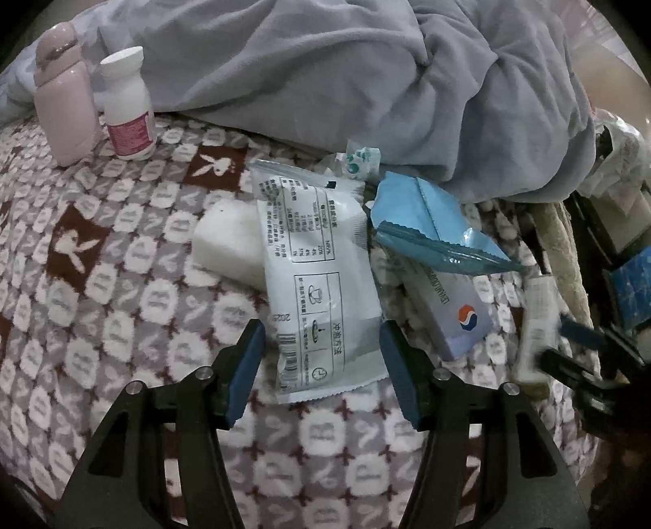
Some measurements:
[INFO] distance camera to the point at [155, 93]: 7 in
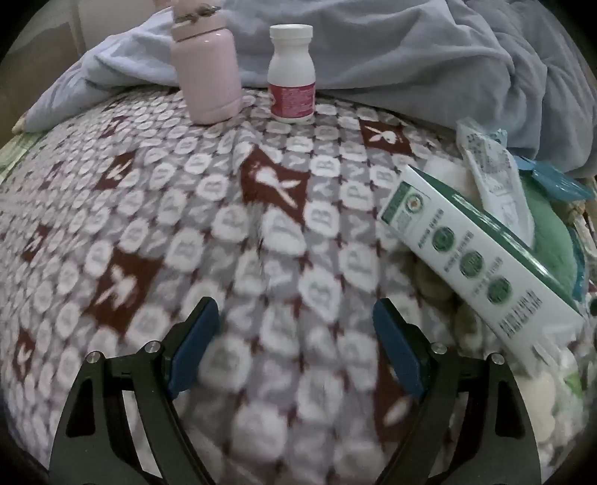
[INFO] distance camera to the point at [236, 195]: 6 in
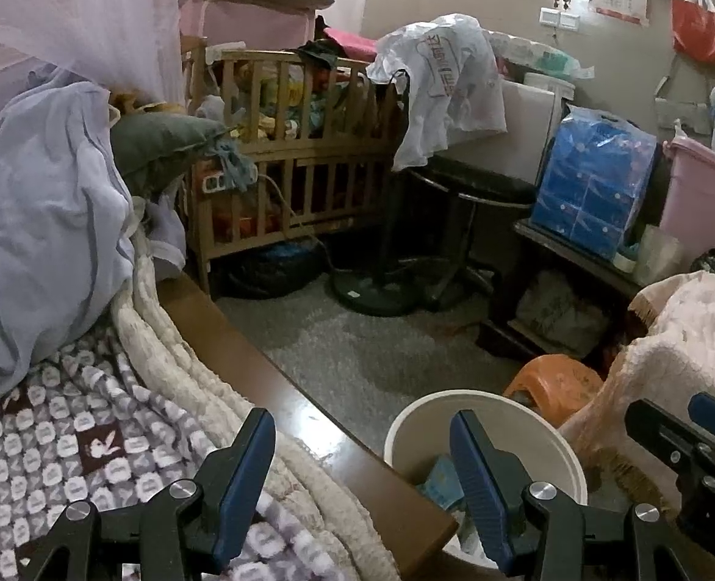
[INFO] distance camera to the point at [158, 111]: 18 in
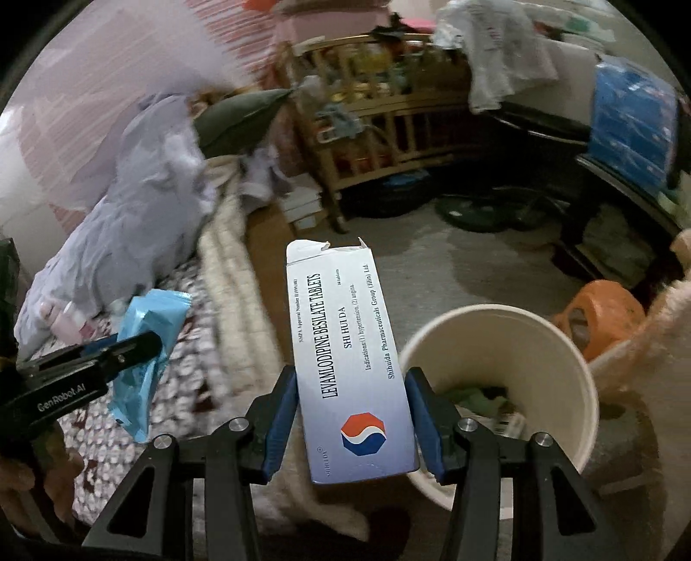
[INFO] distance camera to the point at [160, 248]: 13 in
